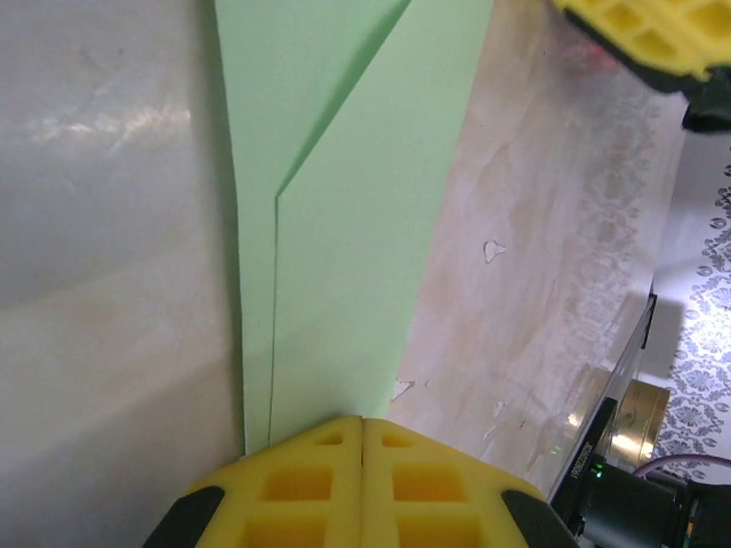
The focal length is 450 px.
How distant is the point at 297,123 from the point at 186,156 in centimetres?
1.9

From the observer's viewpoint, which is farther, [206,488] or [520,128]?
[520,128]

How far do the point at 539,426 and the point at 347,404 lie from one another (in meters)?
0.183

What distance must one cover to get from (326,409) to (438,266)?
4.5cm

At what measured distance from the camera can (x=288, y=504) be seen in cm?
6.0

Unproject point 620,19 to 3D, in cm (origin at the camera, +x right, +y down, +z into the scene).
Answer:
(6.7, -6.6, 11.4)

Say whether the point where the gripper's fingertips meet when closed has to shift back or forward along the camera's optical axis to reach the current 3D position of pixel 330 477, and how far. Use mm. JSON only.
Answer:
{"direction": "back", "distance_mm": 23}

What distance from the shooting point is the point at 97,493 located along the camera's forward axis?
0.056 meters

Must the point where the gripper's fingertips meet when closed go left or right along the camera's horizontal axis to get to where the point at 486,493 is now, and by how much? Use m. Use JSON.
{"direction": "right", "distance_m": 0.017}

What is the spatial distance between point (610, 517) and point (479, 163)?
345mm

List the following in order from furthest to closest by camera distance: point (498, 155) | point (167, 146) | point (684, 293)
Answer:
point (684, 293), point (498, 155), point (167, 146)

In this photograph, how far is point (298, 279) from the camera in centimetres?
7.4

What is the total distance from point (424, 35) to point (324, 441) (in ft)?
0.254

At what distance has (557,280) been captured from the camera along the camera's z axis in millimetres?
199

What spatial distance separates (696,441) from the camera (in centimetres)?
60.6

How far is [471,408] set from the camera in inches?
5.99

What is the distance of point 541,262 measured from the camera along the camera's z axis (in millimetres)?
175

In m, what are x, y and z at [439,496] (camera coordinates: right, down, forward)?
(0.013, 0.036, 0.073)

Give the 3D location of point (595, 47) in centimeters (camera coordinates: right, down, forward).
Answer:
(8.8, -8.6, 16.5)

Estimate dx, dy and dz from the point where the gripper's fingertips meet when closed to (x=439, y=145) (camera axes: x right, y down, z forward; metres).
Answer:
(0.017, -0.063, 0.004)

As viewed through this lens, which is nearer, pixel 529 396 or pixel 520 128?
pixel 520 128

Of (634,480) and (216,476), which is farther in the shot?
(634,480)

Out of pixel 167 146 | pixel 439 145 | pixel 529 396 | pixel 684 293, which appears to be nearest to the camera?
pixel 167 146

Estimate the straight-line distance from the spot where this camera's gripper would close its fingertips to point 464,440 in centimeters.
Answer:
7.3

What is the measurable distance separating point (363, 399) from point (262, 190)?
53 mm

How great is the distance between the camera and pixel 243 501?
0.061 m

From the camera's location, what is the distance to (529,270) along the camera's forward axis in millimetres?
165
